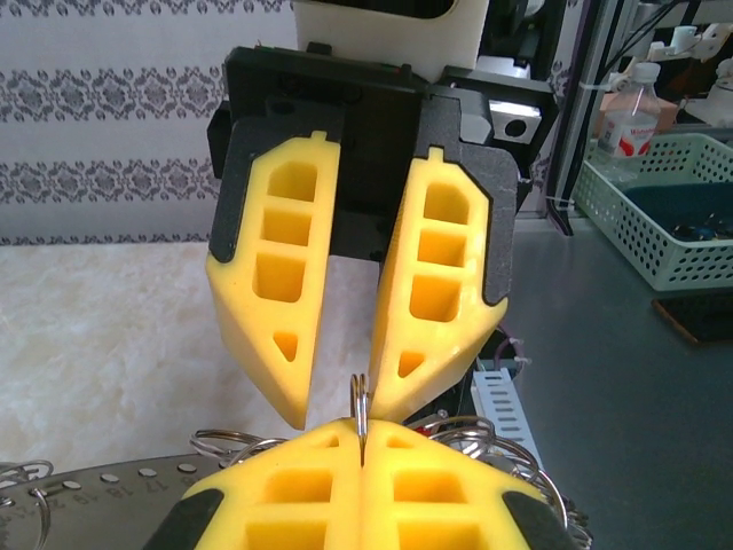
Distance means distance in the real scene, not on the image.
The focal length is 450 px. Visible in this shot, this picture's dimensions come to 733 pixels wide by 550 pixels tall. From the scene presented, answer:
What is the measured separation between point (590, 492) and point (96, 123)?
30.23 inches

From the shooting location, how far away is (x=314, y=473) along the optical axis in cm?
7.2

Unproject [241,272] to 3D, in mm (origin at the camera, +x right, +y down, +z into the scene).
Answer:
(-25, -1, 97)

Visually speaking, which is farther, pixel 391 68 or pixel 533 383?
pixel 533 383

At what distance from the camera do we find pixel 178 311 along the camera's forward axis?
0.57m

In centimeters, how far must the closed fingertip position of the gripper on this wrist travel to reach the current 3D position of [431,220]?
5.2

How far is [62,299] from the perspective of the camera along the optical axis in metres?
0.59

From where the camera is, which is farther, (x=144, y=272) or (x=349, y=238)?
(x=144, y=272)

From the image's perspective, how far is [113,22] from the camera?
0.58 m

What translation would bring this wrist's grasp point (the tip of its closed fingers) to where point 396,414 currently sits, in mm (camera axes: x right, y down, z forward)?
(7, -6, 2)

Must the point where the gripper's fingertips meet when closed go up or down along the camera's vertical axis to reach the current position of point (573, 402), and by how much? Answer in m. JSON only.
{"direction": "down", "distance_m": 0.091}

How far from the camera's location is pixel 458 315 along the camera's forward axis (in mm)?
98

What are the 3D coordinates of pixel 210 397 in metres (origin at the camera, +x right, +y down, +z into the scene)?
(-0.154, 0.123, 0.466)

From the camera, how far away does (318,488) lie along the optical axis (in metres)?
0.07

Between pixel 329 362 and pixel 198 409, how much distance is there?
0.470 feet

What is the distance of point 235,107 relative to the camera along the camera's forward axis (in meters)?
0.12

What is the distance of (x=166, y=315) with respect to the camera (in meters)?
0.57

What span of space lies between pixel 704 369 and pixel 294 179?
1.803 feet

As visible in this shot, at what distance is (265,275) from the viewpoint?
10.3 centimetres

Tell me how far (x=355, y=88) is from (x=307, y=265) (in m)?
0.05

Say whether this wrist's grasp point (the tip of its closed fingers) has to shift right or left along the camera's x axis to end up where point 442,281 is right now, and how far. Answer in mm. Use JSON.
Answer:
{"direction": "right", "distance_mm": 18}

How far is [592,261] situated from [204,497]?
0.68 meters

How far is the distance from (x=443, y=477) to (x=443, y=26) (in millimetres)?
110

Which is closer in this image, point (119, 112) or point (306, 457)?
point (306, 457)

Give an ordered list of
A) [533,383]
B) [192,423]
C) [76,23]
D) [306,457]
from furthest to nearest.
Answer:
[76,23] → [533,383] → [192,423] → [306,457]

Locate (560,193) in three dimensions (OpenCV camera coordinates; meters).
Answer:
(0.318, -0.135, 0.707)

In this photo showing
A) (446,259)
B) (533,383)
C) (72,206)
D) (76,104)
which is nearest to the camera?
(446,259)
